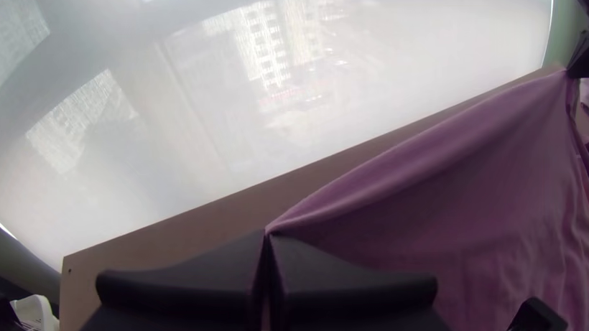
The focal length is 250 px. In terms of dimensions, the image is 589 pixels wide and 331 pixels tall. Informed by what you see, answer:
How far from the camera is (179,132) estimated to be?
324 millimetres

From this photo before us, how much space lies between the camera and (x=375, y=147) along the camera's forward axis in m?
0.254

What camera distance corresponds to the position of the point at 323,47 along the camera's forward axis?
1.025 feet

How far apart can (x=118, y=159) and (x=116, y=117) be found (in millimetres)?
75

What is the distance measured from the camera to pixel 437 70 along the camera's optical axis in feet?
1.295

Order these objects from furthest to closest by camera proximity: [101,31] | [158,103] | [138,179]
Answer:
[138,179], [158,103], [101,31]

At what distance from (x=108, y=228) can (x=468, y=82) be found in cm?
81.2

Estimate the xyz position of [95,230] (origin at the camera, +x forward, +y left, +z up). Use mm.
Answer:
(375, 406, -133)

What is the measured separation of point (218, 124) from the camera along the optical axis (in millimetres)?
338

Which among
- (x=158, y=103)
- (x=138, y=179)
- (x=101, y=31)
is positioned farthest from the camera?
(x=138, y=179)

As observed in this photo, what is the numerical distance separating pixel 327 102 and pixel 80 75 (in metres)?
0.355

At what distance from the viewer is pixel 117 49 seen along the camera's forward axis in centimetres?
21.3

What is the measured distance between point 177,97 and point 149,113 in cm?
4.5

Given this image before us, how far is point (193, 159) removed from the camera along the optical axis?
360 mm

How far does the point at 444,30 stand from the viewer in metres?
0.342

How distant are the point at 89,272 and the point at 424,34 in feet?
1.987

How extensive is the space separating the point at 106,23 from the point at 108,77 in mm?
72

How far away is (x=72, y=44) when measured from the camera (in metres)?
0.178

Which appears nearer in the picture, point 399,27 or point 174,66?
point 174,66

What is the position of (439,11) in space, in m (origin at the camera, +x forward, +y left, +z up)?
(0.312, -0.259, 0.264)

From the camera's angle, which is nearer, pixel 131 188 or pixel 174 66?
pixel 174 66

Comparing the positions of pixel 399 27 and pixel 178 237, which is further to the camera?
pixel 399 27

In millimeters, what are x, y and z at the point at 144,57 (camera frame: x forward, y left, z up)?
(237, 175, 132)
